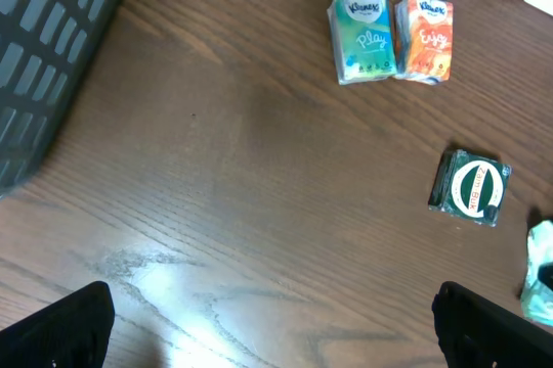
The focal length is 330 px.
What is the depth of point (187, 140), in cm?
31.5
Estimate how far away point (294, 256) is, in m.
0.331
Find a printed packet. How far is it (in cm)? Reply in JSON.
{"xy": [424, 15], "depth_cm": 30.2}
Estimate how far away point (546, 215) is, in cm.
36.1
